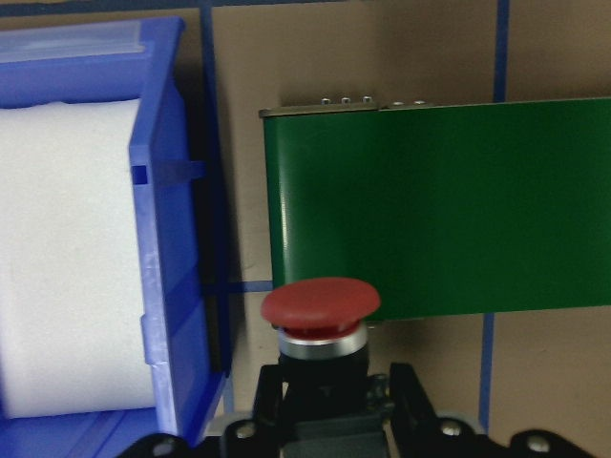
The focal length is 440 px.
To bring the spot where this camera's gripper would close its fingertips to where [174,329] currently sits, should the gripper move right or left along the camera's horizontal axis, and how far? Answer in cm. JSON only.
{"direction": "left", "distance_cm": 10.2}

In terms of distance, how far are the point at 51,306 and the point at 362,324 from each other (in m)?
0.318

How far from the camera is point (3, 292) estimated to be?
1.191ft

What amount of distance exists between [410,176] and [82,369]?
31.1 cm

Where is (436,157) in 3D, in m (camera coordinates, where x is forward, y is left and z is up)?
(0.311, -0.090, 0.051)

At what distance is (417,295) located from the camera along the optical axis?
0.326 m

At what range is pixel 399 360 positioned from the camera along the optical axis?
40.8 cm

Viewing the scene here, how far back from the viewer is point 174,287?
302 mm

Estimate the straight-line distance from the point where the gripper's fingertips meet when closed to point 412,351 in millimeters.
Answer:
267

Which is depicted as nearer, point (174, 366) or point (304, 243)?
point (174, 366)

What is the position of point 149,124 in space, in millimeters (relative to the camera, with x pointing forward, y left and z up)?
(248, 89, 60)

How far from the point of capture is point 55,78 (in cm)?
31.3

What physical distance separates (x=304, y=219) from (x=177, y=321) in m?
0.113

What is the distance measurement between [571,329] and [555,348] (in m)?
0.023

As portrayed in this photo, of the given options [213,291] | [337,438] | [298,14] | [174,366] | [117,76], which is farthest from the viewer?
[213,291]

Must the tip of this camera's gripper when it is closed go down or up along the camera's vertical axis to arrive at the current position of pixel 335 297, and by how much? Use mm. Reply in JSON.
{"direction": "up", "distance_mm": 35}

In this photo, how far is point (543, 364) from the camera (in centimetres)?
41.1

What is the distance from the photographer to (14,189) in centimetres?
34.9

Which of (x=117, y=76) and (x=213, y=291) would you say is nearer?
(x=117, y=76)

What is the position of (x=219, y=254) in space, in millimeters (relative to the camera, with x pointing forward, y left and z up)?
(389, 78, -21)

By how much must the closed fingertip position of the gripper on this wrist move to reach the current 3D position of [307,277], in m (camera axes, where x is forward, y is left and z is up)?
(0.164, 0.013, 0.023)

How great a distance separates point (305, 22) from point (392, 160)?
0.141m

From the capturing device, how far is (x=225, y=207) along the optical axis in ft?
1.253

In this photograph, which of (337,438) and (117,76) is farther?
(117,76)

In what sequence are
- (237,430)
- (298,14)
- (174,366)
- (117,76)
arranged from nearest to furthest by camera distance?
(237,430) → (174,366) → (117,76) → (298,14)

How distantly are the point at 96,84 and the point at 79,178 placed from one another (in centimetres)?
7.6

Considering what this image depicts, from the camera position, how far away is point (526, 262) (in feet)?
1.060
